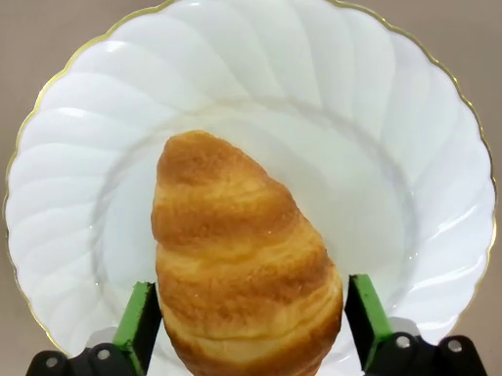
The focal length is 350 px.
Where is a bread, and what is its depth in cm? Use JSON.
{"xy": [239, 277], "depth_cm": 10.7}
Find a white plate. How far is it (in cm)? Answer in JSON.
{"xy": [410, 126], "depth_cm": 11.9}
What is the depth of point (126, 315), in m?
0.114
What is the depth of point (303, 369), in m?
0.116
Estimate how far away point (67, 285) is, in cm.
14.9
